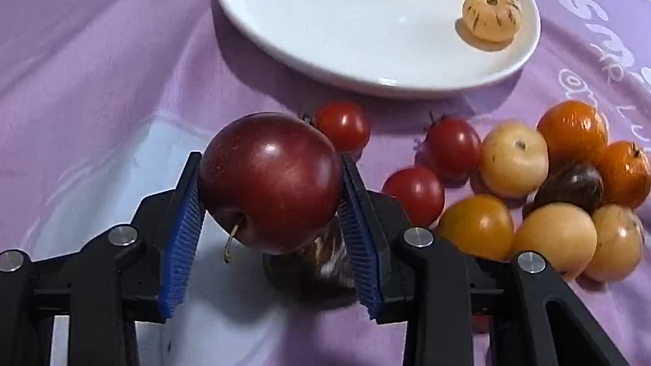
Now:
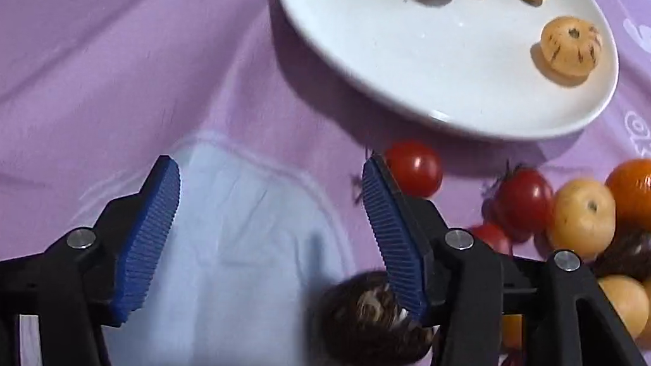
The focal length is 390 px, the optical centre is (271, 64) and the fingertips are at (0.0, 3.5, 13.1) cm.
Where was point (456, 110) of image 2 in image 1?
[381, 74]
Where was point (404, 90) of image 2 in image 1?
[332, 64]
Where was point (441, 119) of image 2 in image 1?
[366, 82]
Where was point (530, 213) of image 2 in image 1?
[458, 156]
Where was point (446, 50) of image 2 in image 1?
[373, 29]
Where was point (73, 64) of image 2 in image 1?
[45, 72]
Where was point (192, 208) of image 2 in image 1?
[150, 174]
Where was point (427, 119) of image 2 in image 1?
[354, 84]
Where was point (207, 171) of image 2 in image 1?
[164, 144]
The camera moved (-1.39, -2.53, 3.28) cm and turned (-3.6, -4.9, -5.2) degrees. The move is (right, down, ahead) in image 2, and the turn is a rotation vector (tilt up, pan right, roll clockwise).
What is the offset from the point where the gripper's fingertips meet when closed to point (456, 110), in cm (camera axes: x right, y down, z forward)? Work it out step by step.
In image 1: (381, 74)
Lens distortion: large, but it has little effect on this depth
With the camera's turn undone = (381, 74) rotated by (3.6, 4.9, 5.2) degrees = (418, 61)
Shift in y = 61 - 110 = -49 px
Pixels from centre = 61 - 64 = -3 px
Depth = (focal length * move down - pixels from centre * move ahead) / shift = (390 * (-2.53) - (-3) * 3.28) / (-49) = (-986.7 - (-9.84)) / (-49) = -976.86 / (-49) = 19.9 cm
Right of the camera: about 10.3 cm
Down from the camera: about 2.6 cm
Offset = (right, down, depth) - fingertips = (10.3, 2.6, 19.9) - (0.0, 3.5, 13.1) = (10.3, -0.9, 6.8) cm
Between the fingers? no
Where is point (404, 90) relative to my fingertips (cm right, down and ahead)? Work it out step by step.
In image 1: (332, 64)
Lens distortion: small
With the camera's turn undone = (332, 64) rotated by (3.6, 4.9, 5.2) degrees = (368, 46)
Shift in y = 46 - 90 = -44 px
Pixels from centre = 46 - 64 = -18 px
Depth = (focal length * move down - pixels from centre * move ahead) / shift = (390 * (-2.53) - (-18) * 3.28) / (-44) = (-986.7 - (-59.04)) / (-44) = -927.66 / (-44) = 21.1 cm
Right of the camera: about 7.5 cm
Down from the camera: about 1.5 cm
Offset = (right, down, depth) - fingertips = (7.5, 1.5, 21.1) - (0.0, 3.5, 13.1) = (7.5, -2.0, 8.0) cm
Between the fingers? no
